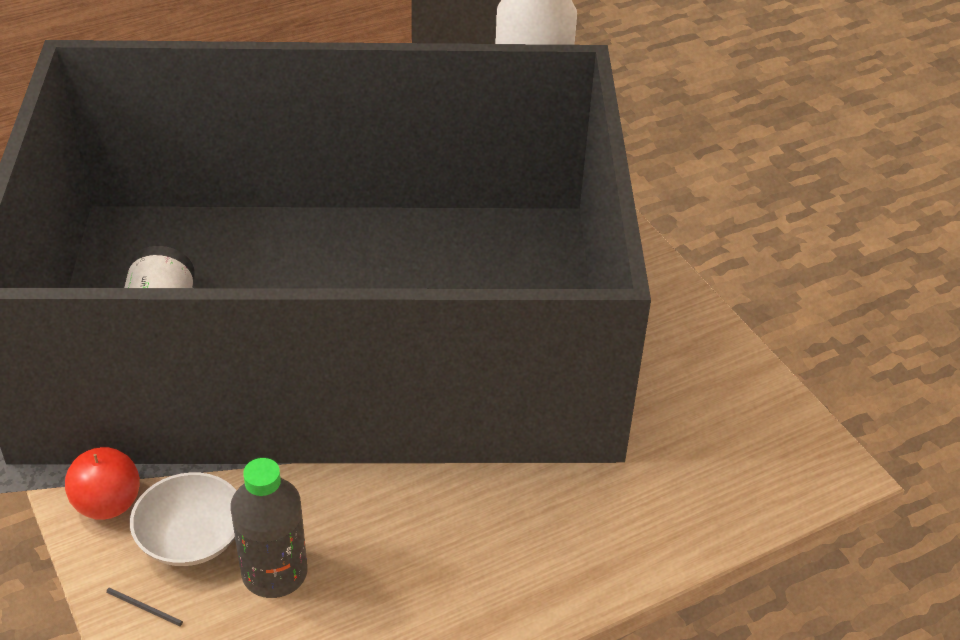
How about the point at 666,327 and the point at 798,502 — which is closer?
the point at 798,502

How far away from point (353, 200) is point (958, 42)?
202.4 centimetres

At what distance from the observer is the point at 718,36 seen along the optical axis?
3.092 meters

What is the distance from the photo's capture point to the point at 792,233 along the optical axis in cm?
260.2

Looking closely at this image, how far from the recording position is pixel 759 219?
262.9 centimetres

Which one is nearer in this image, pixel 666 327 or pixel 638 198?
pixel 666 327

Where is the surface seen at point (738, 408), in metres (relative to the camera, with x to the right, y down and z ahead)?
(0.264, 0.091, 1.386)

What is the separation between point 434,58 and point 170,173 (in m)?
0.340

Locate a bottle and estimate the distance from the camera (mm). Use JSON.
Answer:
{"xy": [269, 531], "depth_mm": 1140}

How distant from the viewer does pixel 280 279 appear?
4.923 feet

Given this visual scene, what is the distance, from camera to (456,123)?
151.2 centimetres

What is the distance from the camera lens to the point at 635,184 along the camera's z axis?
2696 mm

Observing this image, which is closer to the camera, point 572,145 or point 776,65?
point 572,145

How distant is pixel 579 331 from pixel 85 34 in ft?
3.156

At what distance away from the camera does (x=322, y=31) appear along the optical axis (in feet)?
6.584

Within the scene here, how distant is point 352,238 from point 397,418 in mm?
341

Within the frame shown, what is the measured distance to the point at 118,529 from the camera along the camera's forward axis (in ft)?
4.120

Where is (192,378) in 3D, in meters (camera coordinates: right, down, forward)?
(-0.261, 0.053, 1.230)
